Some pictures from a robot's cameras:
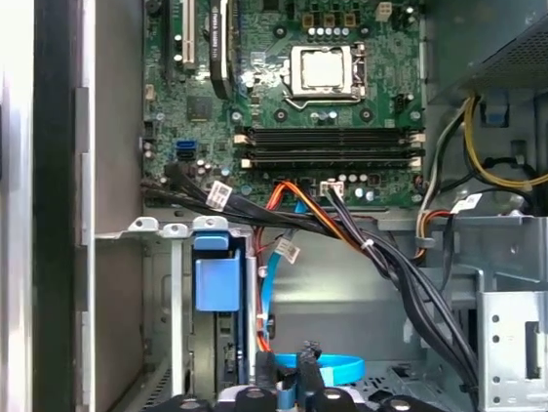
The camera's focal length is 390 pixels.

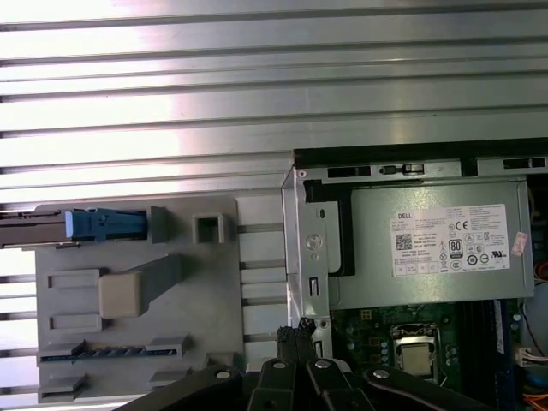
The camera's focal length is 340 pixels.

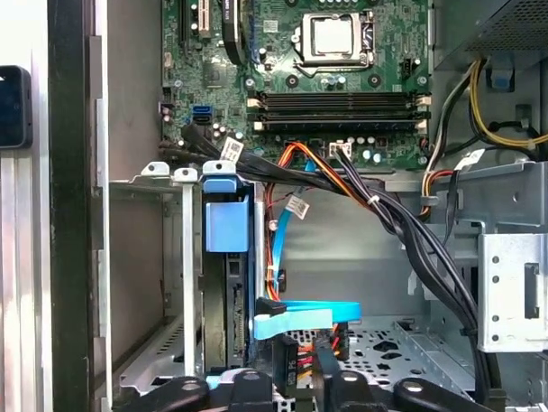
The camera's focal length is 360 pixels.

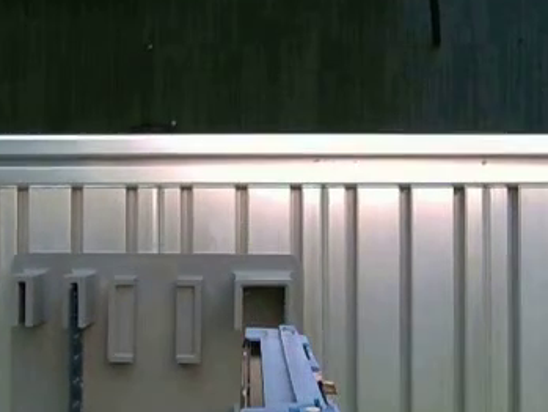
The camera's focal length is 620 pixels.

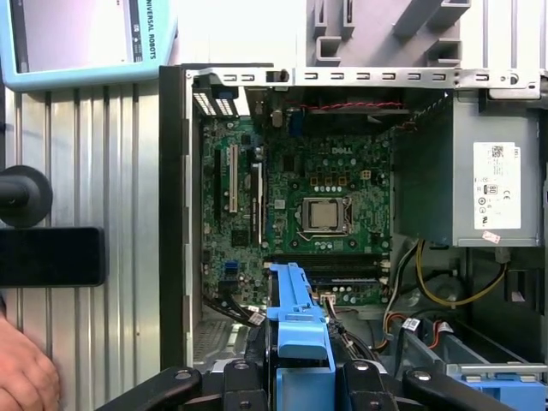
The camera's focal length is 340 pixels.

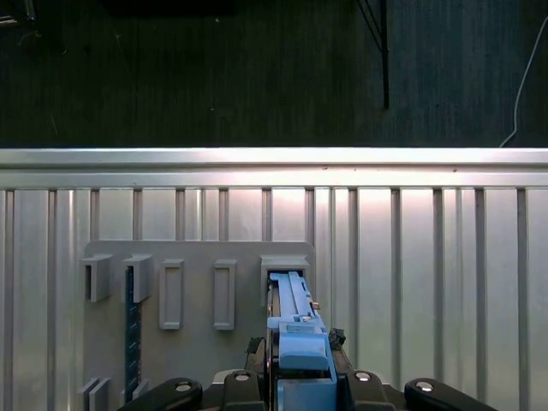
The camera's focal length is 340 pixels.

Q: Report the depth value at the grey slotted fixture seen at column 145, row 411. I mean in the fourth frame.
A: 0.436 m
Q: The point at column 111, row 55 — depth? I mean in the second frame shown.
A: 0.375 m
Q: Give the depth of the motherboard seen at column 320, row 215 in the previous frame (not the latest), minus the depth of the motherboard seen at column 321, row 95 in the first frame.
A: 0.100 m
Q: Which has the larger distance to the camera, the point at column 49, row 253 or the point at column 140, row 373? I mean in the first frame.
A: The point at column 140, row 373
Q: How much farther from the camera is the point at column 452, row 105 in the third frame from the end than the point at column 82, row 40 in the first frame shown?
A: 1.107 m
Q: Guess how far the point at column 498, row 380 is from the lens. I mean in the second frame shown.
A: 0.342 m
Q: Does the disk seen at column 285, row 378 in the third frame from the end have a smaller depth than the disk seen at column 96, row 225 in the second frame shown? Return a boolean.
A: True
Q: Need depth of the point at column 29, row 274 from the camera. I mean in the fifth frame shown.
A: 0.445 m
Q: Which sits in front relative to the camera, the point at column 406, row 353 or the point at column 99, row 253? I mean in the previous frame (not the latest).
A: The point at column 406, row 353
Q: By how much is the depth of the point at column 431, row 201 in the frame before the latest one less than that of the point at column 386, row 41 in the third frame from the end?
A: 0.942 m
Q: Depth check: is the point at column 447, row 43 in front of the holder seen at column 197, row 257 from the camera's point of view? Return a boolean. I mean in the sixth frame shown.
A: False
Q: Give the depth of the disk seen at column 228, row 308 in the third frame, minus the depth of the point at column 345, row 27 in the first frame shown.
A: -0.150 m
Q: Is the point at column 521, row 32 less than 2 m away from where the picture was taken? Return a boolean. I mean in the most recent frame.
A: True
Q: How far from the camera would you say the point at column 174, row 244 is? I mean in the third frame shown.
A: 0.342 m
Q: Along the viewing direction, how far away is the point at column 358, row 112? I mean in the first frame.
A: 0.341 m
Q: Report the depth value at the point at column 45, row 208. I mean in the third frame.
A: 0.348 m
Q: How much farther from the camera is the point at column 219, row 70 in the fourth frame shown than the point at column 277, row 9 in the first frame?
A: 0.918 m
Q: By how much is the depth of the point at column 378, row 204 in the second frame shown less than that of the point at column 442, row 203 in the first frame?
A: 0.132 m
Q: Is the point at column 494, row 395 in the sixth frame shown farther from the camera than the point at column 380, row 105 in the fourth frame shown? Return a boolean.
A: False
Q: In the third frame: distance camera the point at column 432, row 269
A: 0.223 m
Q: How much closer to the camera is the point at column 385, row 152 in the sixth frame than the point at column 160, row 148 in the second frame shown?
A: 0.059 m
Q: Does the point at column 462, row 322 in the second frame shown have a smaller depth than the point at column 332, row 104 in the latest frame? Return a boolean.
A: True
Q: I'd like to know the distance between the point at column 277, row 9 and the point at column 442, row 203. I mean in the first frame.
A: 0.227 m
